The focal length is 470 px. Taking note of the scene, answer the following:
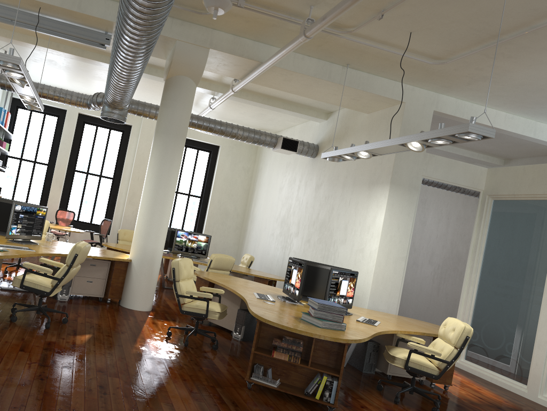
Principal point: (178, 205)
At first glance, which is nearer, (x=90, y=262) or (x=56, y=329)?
(x=56, y=329)

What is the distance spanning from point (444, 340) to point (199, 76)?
16.0 feet

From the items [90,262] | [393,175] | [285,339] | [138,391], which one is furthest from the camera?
[393,175]

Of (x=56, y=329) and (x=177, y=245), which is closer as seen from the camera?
(x=56, y=329)

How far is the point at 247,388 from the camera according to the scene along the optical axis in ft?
15.4

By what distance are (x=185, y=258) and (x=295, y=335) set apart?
1.89 m

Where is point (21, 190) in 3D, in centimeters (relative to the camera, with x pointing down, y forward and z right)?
(-59, 1908, -633)

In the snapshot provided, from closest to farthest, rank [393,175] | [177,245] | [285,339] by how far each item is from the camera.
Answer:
[285,339], [393,175], [177,245]

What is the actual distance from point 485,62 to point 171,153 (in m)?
4.55

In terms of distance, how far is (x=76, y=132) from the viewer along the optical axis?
45.2 feet

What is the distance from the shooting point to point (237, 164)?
14.5 m

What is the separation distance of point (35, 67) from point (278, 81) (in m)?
6.39

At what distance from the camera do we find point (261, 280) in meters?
9.38

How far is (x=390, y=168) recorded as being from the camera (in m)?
7.89

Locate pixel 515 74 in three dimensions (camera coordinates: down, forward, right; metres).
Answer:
(-1.85, 6.67, 4.74)

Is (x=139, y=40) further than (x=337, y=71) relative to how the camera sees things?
No

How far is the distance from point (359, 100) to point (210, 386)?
584 centimetres

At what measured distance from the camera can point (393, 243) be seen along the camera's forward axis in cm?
783

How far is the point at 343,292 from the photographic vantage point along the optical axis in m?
6.09

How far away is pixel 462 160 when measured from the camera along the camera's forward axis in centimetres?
1226

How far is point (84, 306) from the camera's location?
6.82 m

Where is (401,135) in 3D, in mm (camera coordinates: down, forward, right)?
(-1162, 7835, 3681)

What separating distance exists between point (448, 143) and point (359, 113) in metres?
4.23
